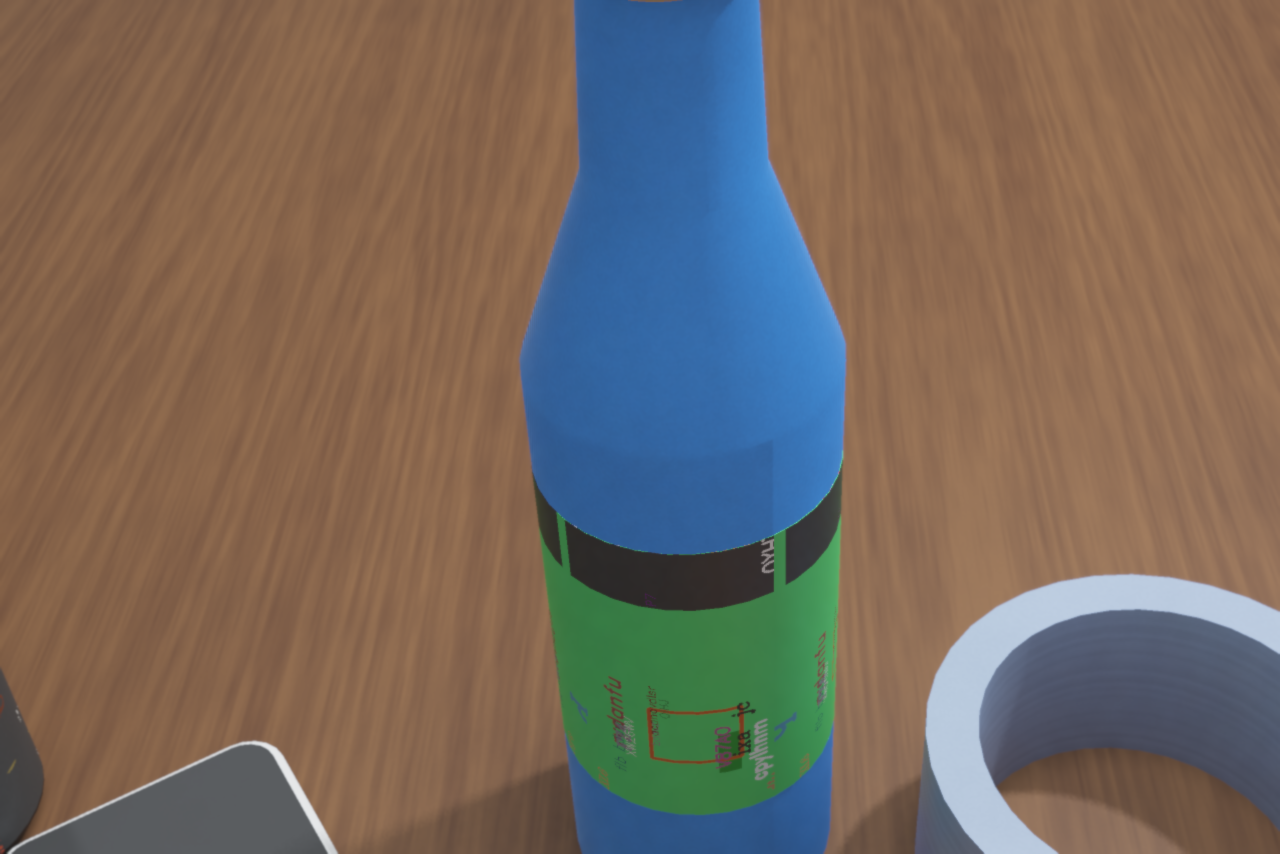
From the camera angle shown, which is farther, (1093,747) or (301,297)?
(301,297)

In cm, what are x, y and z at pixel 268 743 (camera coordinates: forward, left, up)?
(41.9, 9.3, -8.0)

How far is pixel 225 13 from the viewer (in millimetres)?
746

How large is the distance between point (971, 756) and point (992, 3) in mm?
454

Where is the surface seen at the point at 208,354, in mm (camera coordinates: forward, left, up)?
(547, 142, 24)

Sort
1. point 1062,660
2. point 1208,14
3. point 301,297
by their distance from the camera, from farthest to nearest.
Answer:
point 1208,14 → point 301,297 → point 1062,660

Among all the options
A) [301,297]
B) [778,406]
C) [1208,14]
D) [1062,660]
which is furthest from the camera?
[1208,14]

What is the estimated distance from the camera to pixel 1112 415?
1.639 ft

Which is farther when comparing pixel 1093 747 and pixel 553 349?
pixel 1093 747

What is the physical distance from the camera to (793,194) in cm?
60.4

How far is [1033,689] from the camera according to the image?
0.382 metres

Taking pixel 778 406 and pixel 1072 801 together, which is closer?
pixel 778 406

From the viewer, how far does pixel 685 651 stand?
314 mm

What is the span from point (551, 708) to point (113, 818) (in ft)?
0.354

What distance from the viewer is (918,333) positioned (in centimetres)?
53.6

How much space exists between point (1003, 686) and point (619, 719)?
0.093 metres

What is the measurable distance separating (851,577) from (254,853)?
17.2cm

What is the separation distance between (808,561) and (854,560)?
0.148 metres

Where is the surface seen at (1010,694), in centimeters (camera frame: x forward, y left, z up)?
(37.6, -8.4, -6.0)

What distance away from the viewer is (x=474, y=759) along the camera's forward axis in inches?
16.19

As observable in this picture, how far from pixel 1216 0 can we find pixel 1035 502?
13.21 inches

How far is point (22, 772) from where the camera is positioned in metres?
0.393

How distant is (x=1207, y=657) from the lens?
0.376 m
